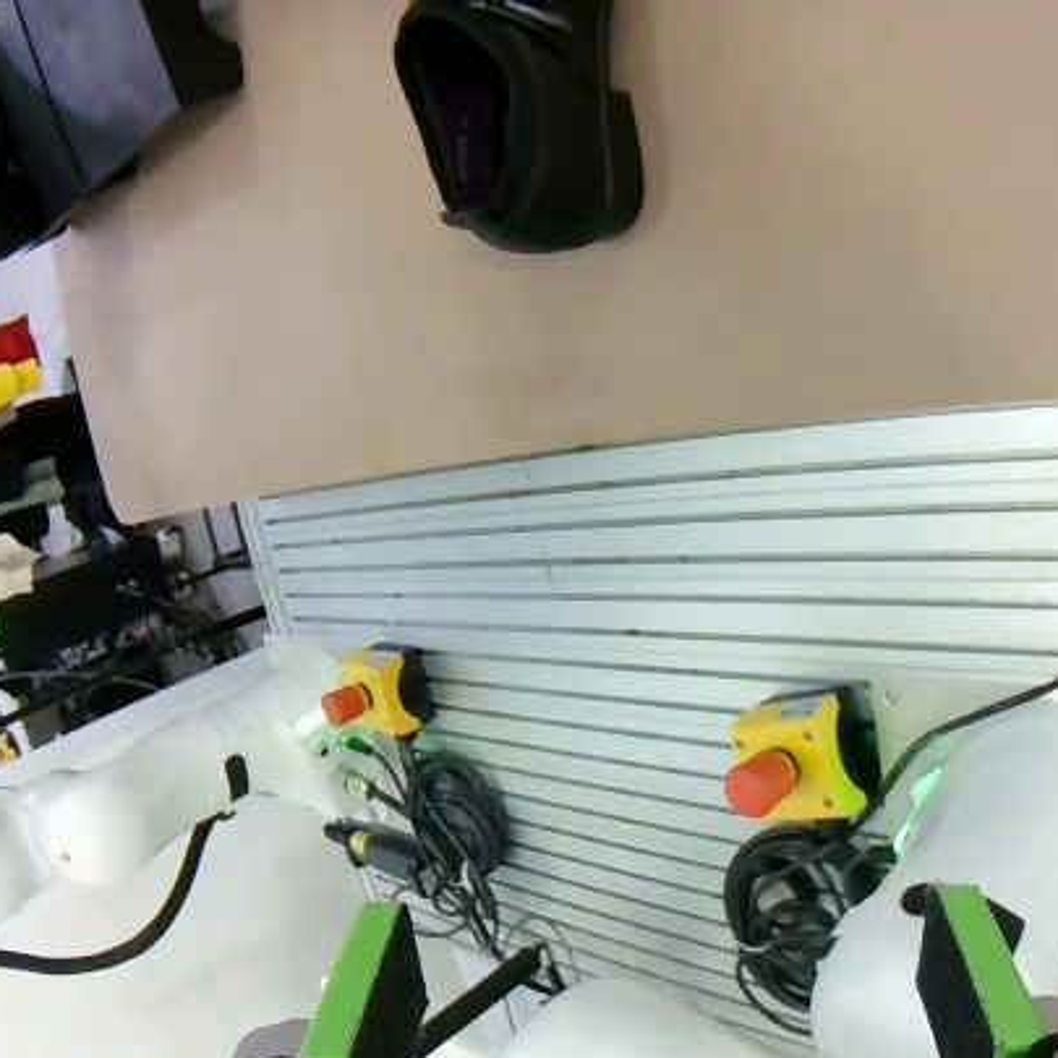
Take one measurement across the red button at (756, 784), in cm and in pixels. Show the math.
True span: about 5.1 cm
Edges: (731, 807), (790, 756)
Apparent span = sqrt((790 - 731)^2 + (807 - 756)^2) = 78 px
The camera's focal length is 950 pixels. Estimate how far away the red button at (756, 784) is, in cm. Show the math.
Depth = focal length * true span / apparent span = 950 * 5.1 / 78 = 62.1 cm
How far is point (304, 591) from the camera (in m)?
1.056
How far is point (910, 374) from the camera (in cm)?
39.9
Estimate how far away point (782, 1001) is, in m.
0.752
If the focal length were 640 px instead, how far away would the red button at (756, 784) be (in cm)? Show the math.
Depth = focal length * true span / apparent span = 640 * 5.1 / 78 = 41.8 cm
